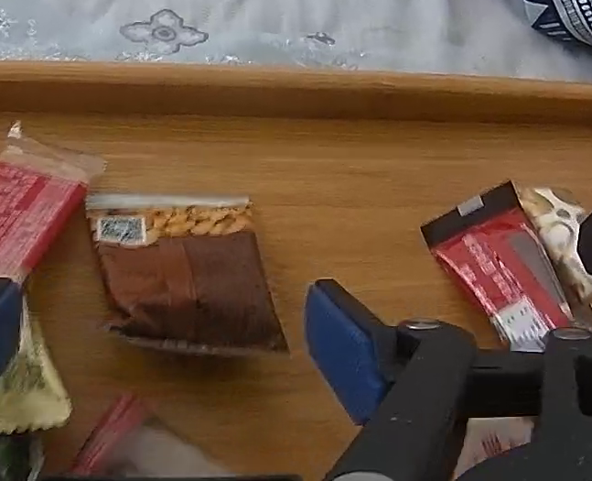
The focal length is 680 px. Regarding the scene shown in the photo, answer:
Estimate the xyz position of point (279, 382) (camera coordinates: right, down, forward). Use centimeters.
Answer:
(-0.4, 4.2, 19.9)

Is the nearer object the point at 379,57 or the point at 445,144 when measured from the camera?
the point at 445,144

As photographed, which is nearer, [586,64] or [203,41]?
[203,41]

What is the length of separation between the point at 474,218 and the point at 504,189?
15 mm

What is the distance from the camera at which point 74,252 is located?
0.688 feet

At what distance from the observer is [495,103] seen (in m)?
0.28

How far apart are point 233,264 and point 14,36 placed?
16.2cm

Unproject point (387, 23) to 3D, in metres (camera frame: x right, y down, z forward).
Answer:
(0.048, -0.105, 0.326)

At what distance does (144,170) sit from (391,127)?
0.10 m

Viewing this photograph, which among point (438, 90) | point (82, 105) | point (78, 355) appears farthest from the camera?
point (438, 90)

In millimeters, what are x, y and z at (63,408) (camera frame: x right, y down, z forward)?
(-55, 43, 158)

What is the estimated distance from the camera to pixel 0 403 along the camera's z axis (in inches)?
6.02

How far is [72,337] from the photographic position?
7.60 inches

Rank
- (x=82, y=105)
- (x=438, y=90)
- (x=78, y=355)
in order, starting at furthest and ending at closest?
(x=438, y=90) → (x=82, y=105) → (x=78, y=355)

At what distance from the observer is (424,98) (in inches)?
10.58

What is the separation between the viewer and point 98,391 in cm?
18.5

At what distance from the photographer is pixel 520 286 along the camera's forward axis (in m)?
0.21

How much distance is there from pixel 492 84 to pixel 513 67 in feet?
0.21

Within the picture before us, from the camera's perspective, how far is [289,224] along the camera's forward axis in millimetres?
233

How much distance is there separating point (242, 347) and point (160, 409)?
31 millimetres

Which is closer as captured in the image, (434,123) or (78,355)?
(78,355)

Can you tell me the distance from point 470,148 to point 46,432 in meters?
0.19

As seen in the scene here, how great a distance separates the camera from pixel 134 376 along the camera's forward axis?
0.626 feet
